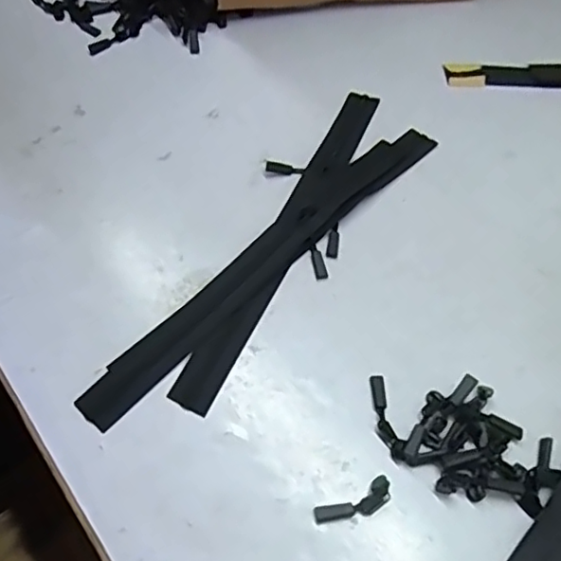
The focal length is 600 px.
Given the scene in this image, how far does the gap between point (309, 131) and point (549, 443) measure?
32.0 centimetres

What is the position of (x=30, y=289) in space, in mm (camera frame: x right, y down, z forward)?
(-190, 7, 447)

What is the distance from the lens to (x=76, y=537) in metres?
0.472

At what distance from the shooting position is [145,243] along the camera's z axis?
47.3 centimetres

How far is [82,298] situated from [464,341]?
0.288 meters

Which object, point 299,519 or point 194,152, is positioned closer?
point 299,519

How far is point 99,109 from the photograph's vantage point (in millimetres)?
555

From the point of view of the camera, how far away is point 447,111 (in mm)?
586

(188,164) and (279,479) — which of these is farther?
(188,164)

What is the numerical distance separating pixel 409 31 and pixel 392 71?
0.067 meters

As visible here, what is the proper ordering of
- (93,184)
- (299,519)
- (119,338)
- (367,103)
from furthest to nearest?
(367,103), (93,184), (119,338), (299,519)

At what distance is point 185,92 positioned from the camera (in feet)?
1.863

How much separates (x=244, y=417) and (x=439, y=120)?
0.345 meters

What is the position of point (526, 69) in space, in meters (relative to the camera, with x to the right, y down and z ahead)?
(0.250, -0.215, 0.621)

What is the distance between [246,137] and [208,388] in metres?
0.241

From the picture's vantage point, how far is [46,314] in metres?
0.438

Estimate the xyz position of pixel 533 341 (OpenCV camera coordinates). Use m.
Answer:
(0.188, 0.046, 0.457)

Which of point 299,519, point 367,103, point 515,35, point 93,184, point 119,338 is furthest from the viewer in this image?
point 515,35

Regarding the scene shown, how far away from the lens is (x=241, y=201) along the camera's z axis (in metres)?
0.504

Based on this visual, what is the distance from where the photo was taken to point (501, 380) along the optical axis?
0.434m

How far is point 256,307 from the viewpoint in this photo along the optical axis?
1.486 feet

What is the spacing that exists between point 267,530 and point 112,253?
237 mm

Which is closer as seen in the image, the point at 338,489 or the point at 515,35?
the point at 338,489
